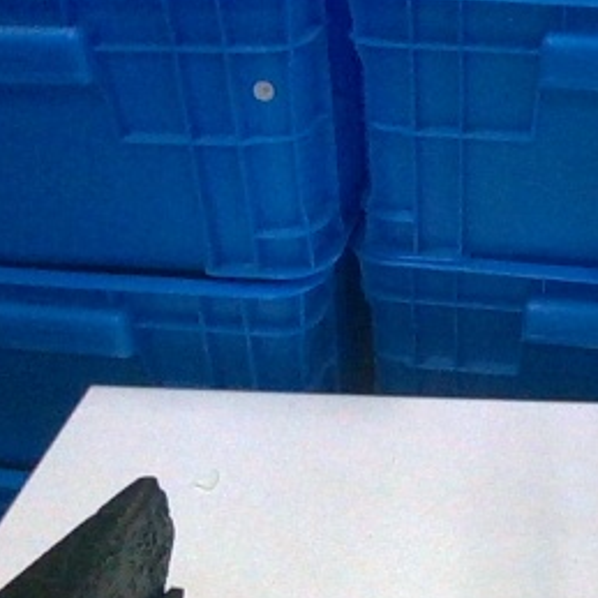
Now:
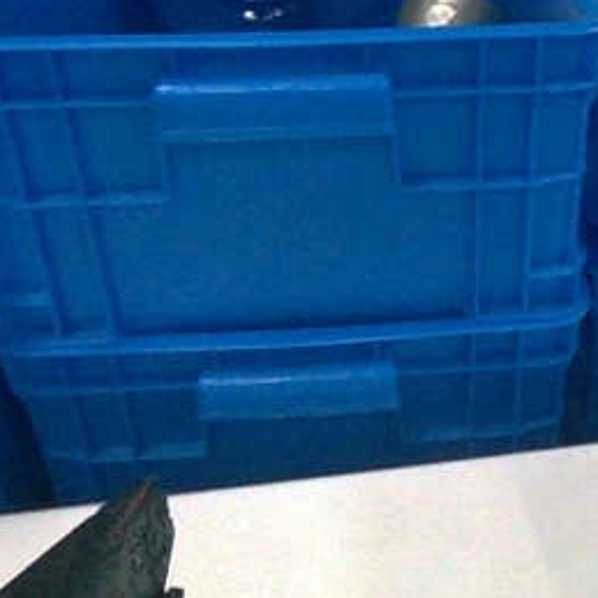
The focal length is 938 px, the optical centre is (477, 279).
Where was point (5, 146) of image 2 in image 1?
[407, 80]
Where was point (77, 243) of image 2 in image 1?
[446, 171]
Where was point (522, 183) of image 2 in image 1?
out of view
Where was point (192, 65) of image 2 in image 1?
[580, 21]
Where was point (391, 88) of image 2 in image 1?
out of view
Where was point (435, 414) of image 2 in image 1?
out of view
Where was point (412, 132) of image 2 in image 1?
out of view
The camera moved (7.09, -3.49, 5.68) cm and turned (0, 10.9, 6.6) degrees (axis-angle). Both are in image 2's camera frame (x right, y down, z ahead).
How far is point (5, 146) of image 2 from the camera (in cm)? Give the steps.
Same point in image 1: (407, 80)
Lens distortion: small
With the camera's turn undone = (407, 80) rotated by (0, -10.9, -6.6) degrees = (199, 93)
Parallax in x = 199 - 5 = 194 px
Pixels from centre = 199 - 477 = -278 px
Depth = (focal length * move right - pixels from centre * move ahead) / parallax = (938 * 7.09 - (-278) * 5.68) / 194 = (6650.42 - (-1579.04)) / 194 = 8229.46 / 194 = 42.4 cm
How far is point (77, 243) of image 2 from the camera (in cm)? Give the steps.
Same point in image 1: (446, 171)
Lens distortion: small
With the camera's turn undone = (446, 171) rotated by (0, -10.9, -6.6) degrees = (252, 183)
Parallax in x = 252 - 77 = 175 px
Pixels from centre = 252 - 477 = -225 px
Depth = (focal length * move right - pixels from centre * move ahead) / parallax = (938 * 7.09 - (-225) * 5.68) / 175 = (6650.42 - (-1278)) / 175 = 7928.42 / 175 = 45.3 cm
